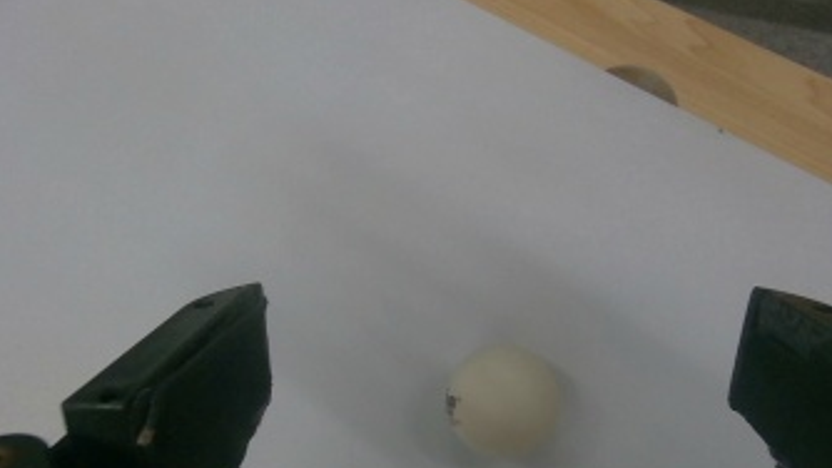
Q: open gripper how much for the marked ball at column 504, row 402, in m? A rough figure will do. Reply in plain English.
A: It measures about 0.04 m.
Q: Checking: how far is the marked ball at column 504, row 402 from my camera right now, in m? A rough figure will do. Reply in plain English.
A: It's 0.18 m away.
